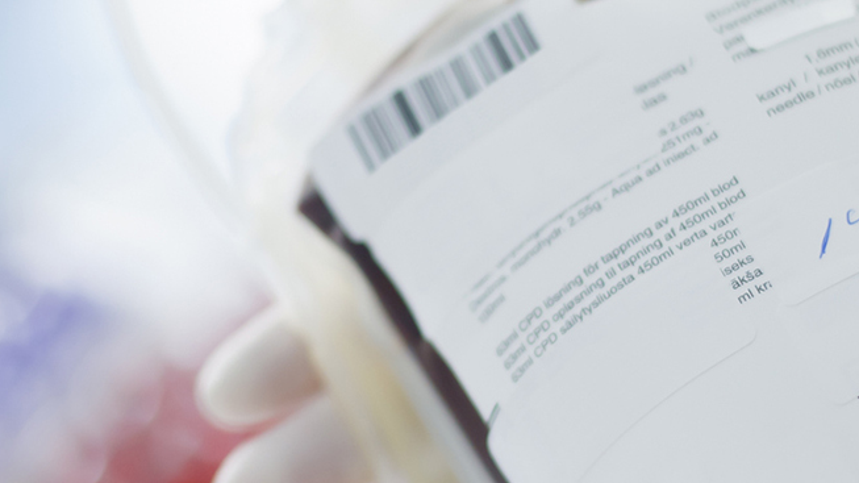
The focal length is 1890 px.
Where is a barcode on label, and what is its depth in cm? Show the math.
Position in the image: (441, 90)
Edges: (358, 150), (529, 29)
Span in the image = sqrt((529 - 358)^2 + (150 - 29)^2) = 209 px
True span: about 2.8 cm
Depth = focal length * true span / span in the image = 1890 * 2.8 / 209 = 25.3 cm
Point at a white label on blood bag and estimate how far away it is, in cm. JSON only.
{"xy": [722, 257], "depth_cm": 23.4}
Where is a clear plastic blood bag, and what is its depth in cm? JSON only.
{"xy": [720, 287], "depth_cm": 23.3}
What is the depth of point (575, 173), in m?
0.244
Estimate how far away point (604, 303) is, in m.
0.238
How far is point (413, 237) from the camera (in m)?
0.258
